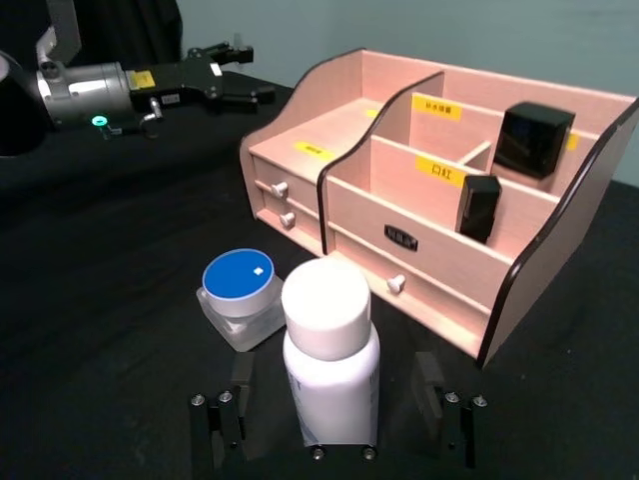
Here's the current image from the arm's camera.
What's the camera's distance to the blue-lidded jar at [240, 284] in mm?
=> That's 288 millimeters.
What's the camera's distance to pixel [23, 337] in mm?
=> That's 335 millimeters.
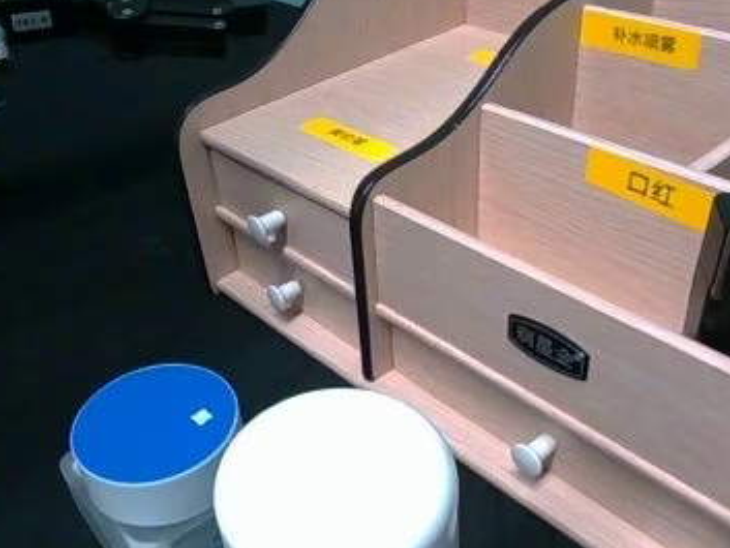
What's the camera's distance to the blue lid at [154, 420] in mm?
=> That's 253 millimeters.
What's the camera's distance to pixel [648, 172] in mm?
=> That's 264 millimeters.
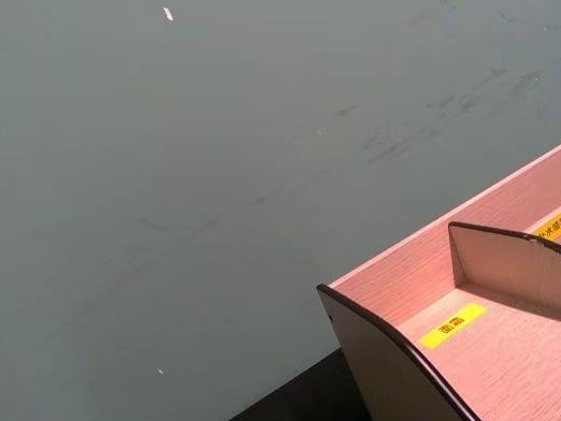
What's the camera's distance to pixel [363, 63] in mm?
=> That's 400 millimeters.
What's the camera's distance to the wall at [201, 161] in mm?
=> That's 370 millimeters.
